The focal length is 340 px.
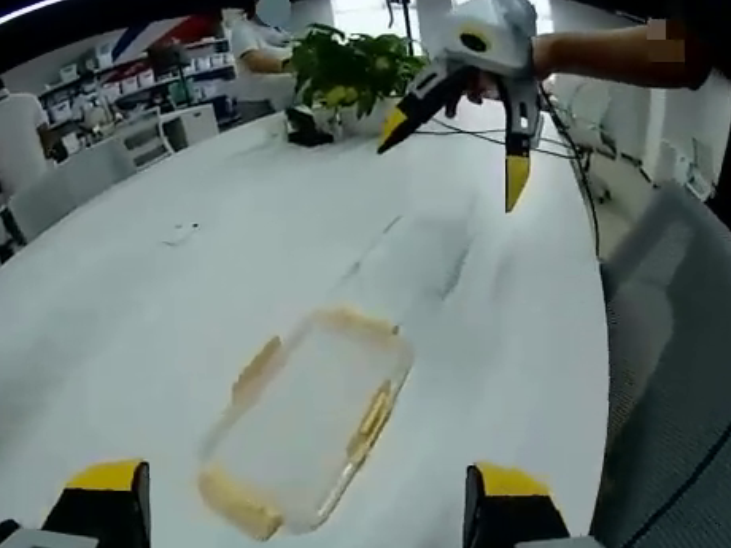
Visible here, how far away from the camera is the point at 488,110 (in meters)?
1.294

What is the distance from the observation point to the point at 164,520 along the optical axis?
153mm

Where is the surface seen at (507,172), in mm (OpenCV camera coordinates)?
(129, -92, 273)

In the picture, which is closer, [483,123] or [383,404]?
[383,404]

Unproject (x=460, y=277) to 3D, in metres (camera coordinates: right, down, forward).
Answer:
(0.105, 0.002, 0.363)

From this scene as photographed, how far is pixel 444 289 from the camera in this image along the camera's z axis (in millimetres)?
345

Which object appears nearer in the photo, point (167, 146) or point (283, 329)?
point (283, 329)

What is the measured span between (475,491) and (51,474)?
1.092 feet

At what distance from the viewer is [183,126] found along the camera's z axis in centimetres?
270.2

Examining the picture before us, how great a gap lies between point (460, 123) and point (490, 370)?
3.217 feet

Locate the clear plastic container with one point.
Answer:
(307,420)

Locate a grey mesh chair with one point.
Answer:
[696, 396]

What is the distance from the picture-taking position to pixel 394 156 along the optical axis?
2.313 feet

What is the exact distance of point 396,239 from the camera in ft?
1.402

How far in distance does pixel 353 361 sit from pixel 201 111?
136.68 inches

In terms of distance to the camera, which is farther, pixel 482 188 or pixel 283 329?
pixel 482 188

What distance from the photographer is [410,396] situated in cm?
24.6

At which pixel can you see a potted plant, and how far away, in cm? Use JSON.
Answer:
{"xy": [355, 70], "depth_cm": 71.9}

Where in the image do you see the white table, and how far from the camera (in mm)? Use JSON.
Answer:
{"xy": [124, 332], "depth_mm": 300}

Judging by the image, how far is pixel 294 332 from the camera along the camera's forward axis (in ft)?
0.984

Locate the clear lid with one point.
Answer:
(418, 256)

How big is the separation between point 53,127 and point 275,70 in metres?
4.568
